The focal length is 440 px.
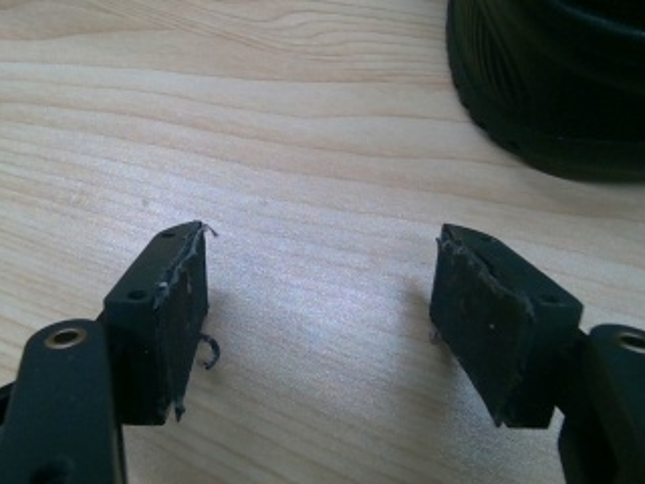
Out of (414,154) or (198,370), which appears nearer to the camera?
(198,370)

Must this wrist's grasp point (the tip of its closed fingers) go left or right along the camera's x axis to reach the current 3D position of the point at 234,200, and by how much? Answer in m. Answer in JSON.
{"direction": "left", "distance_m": 0.024}

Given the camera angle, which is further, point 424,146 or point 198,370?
point 424,146

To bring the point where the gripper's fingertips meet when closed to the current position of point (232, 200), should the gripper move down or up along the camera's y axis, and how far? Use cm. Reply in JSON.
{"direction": "up", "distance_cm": 1.8}

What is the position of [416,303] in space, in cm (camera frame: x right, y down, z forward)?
(2.3, 1.6, 11.3)

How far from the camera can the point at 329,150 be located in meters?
0.14

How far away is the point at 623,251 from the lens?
4.99 inches

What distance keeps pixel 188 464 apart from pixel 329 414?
3.2 cm

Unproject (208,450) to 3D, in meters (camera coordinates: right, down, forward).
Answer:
(-0.025, 0.045, 0.092)

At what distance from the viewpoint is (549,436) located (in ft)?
0.32

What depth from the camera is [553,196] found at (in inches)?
5.28

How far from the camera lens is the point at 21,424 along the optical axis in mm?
44

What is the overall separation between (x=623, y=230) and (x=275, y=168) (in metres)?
0.10

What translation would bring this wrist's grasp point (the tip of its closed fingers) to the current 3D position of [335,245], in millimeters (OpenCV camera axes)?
(4, -6, 7)

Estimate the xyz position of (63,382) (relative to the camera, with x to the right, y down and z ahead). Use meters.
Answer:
(-0.031, 0.017, 0.050)

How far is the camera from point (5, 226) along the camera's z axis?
113 millimetres

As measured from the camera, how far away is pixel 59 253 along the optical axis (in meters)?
0.11

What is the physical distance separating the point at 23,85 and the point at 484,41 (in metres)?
0.15

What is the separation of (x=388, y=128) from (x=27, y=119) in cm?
11.5

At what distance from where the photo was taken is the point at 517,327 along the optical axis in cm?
6.9

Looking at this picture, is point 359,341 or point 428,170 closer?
point 359,341

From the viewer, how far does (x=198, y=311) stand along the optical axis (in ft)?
0.28

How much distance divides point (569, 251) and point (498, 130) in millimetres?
42

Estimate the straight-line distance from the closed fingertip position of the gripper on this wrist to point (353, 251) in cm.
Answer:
1.2

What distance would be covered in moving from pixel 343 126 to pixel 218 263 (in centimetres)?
6.1
